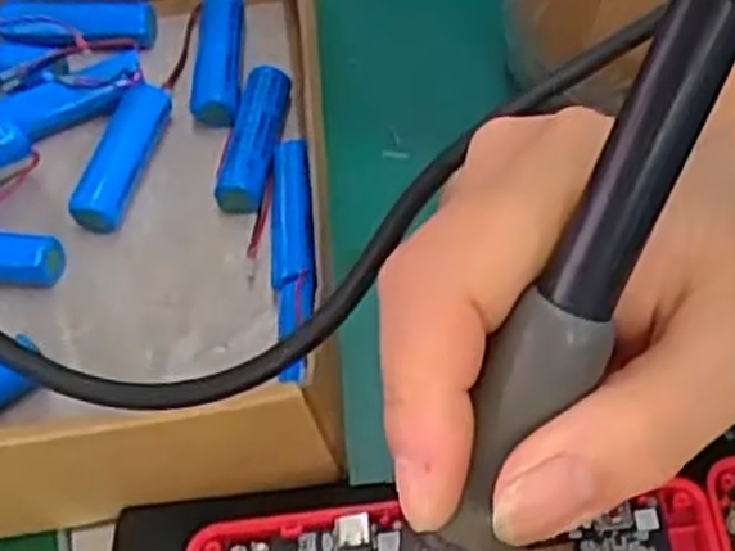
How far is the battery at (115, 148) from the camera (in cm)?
31.8
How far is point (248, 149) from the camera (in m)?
0.32
